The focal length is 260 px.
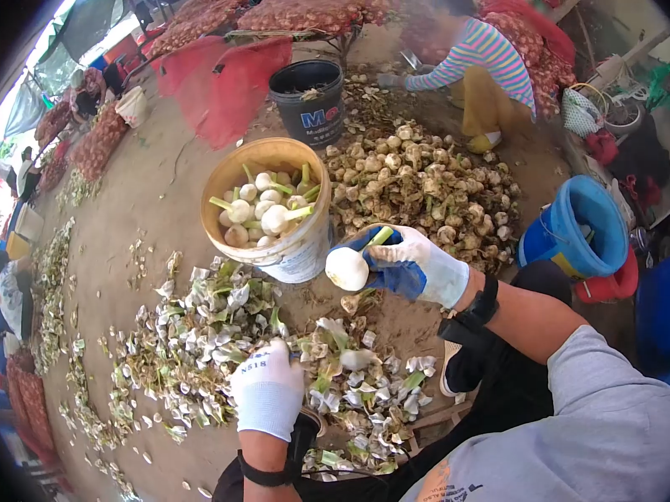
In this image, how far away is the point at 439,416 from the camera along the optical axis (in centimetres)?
64.8

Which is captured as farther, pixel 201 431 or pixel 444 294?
pixel 201 431

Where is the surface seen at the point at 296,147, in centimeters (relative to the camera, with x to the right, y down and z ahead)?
(-10.5, -27.4, 64.1)

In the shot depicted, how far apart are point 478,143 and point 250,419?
1.301 m

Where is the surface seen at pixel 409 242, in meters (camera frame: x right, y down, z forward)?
(0.094, -0.011, 0.316)

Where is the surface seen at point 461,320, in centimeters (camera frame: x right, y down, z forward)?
(17.0, 9.3, 31.2)

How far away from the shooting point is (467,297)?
0.301 m

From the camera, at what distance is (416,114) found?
3.762ft

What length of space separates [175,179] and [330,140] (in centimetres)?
84.8

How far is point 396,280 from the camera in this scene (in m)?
0.352

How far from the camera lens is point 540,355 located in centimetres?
25.6

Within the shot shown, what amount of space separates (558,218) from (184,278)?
1.368 meters

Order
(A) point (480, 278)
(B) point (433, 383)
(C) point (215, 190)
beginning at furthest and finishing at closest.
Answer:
(B) point (433, 383) → (C) point (215, 190) → (A) point (480, 278)

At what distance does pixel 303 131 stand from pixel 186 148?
2.589 feet

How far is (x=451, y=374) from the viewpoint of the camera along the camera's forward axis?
0.596 meters

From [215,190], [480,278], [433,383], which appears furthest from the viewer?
[433,383]

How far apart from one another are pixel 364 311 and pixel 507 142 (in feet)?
3.579

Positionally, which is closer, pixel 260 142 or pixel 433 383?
pixel 260 142

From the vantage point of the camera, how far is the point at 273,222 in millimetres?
544

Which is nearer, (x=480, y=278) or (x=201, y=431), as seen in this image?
(x=480, y=278)

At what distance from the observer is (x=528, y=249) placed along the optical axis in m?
0.752

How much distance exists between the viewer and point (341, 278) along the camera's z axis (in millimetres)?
300

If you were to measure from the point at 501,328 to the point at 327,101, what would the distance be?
2.941ft
